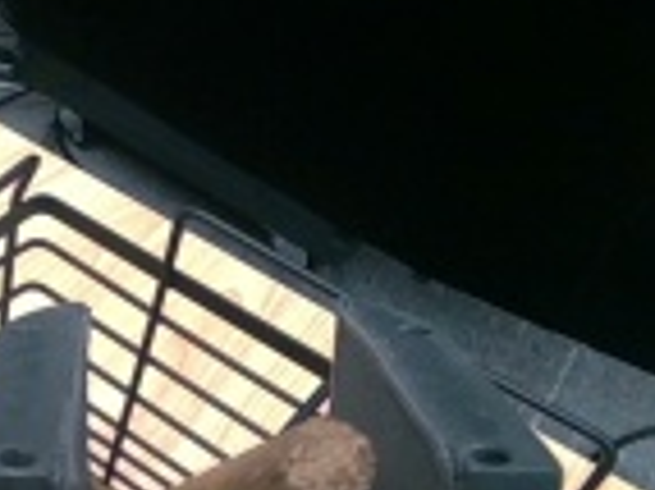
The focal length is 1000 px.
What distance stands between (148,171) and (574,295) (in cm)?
66.0

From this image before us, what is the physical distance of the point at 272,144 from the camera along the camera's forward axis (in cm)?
132.8

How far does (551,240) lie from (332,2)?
369mm

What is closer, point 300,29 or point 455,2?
point 455,2

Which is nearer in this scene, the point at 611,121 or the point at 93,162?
the point at 611,121

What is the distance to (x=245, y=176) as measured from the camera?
140.6 cm

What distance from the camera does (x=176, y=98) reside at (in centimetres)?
137.9

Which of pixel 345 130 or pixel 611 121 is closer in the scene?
pixel 611 121

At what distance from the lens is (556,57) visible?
3.637 ft

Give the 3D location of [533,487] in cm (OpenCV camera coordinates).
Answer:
(1.5, 1.8, 7.8)

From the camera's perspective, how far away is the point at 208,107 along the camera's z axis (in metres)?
1.359

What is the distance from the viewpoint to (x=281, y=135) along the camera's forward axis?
1316 millimetres

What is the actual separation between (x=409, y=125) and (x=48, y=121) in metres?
0.633

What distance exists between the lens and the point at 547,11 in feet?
3.598

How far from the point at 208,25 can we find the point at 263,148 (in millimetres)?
175

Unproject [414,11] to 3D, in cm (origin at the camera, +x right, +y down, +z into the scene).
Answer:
(8.7, -25.6, 116.7)

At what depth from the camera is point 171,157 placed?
1439 millimetres

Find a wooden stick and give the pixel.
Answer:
(272, 469)
